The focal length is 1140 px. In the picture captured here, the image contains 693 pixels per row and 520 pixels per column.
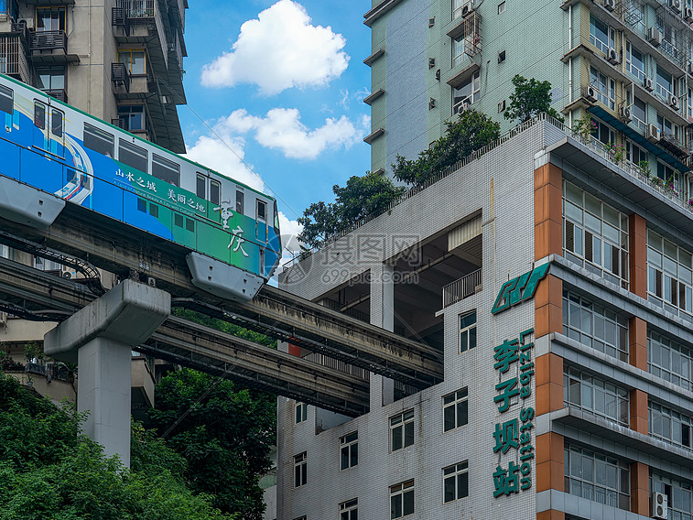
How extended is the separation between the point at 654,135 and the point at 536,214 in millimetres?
20061

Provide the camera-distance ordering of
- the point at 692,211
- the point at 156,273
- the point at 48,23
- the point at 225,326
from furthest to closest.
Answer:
the point at 225,326
the point at 48,23
the point at 692,211
the point at 156,273

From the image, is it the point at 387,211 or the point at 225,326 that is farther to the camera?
the point at 225,326

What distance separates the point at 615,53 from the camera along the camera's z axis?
59.8 m

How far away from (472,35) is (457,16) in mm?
2841

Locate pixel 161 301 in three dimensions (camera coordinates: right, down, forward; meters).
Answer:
(-6.45, 1.45, 39.72)

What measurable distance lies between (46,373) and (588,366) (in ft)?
74.9

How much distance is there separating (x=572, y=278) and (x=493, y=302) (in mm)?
3185

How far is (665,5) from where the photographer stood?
64.4 meters

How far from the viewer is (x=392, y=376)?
4761 cm

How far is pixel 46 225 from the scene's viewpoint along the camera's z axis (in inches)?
1426

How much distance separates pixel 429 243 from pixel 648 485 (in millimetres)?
13517

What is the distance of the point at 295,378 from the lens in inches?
1886

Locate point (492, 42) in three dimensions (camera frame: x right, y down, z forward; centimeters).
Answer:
(808, -1207, 6329)

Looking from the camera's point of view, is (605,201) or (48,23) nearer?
(605,201)

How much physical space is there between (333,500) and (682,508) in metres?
14.6

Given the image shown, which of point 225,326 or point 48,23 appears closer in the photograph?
point 48,23

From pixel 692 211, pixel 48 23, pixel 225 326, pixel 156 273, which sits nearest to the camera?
pixel 156 273

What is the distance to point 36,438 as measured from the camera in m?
36.6

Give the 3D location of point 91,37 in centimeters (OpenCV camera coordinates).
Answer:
(-1320, -1147, 5880)

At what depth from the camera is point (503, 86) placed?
2436 inches

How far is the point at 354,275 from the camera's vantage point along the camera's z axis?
52253 mm

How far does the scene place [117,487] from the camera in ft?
111
